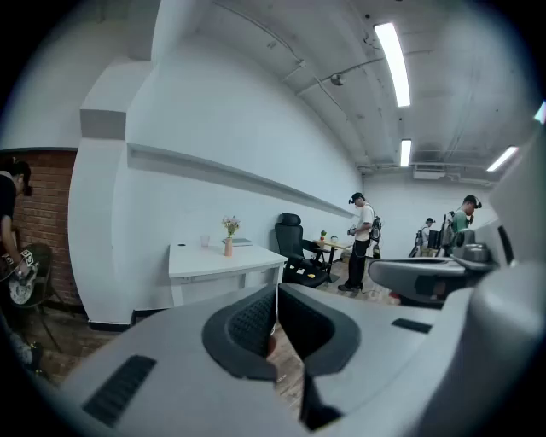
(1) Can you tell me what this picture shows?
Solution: A fisheye view past a dark gripper shows a white-walled room with a white desk holding flowers, a black office chair, and several people wearing gear on their heads.
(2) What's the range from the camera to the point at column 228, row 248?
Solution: approximately 0.86 m
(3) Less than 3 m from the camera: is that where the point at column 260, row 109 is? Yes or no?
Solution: yes
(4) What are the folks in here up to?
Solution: Unclear; several people are standing around wearing head gear.
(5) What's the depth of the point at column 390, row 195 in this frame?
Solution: approximately 3.55 m
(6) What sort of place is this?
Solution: An indoor room resembling an office or workshop.
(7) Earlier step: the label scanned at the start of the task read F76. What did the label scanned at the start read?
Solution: The label scanned at the start read F76.
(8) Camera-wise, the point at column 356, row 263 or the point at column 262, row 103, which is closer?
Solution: the point at column 262, row 103
